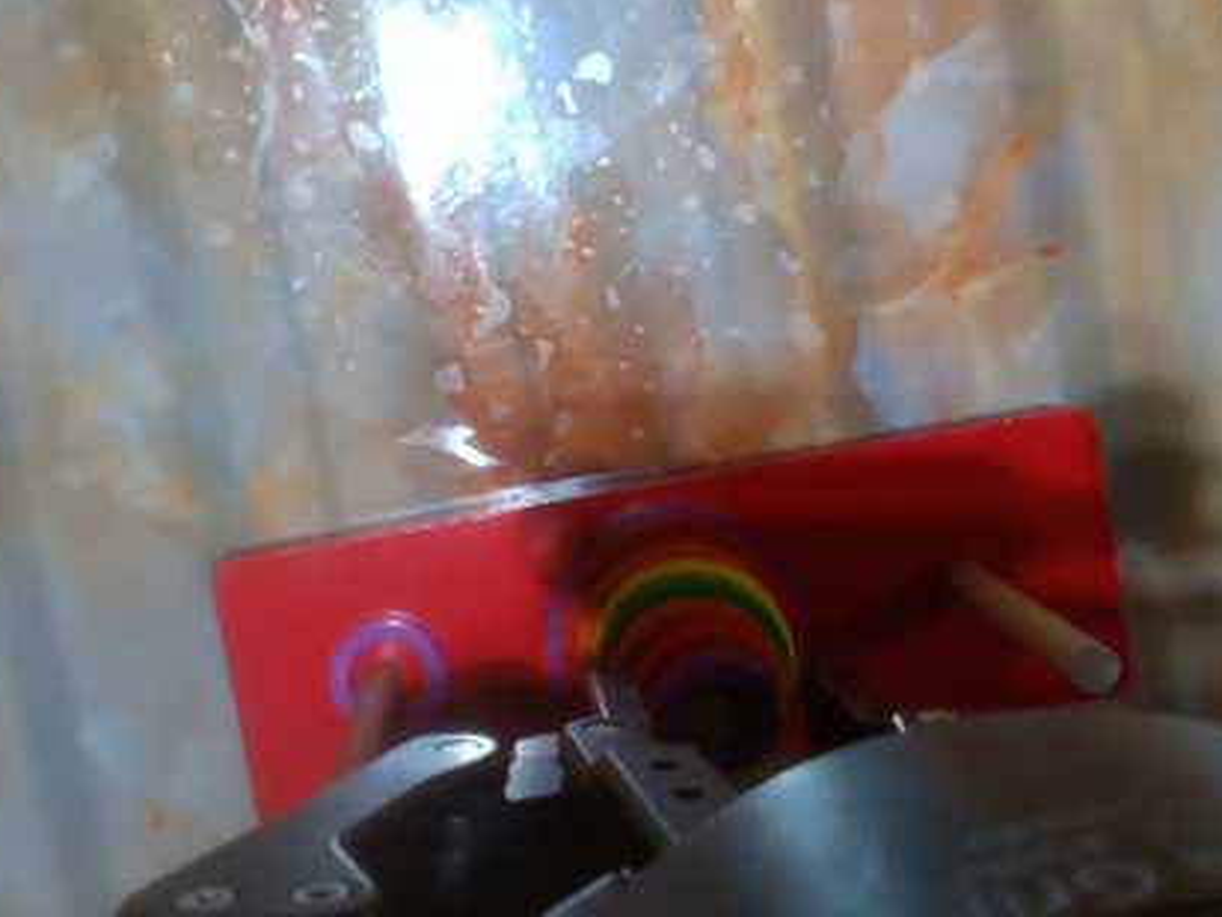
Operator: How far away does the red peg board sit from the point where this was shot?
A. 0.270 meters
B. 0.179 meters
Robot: A
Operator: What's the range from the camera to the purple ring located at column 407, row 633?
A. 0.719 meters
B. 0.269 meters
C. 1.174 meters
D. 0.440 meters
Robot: B
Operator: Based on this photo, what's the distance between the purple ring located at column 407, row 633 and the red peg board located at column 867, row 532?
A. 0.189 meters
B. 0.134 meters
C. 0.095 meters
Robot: C
